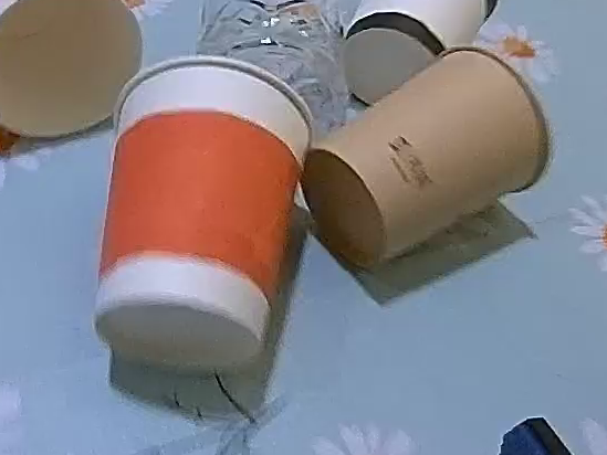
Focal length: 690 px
Which half of the picture would contain the brown paper cup seen at (x=462, y=137), left or right, after a flip that keeps the top and bottom edges where they are?
left
A gripper sweeps horizontally across the image from the left edge to the right edge. Which does it pass first, the orange-sleeved cup seen at (x=210, y=137) or the brown paper cup seen at (x=462, y=137)?
the orange-sleeved cup
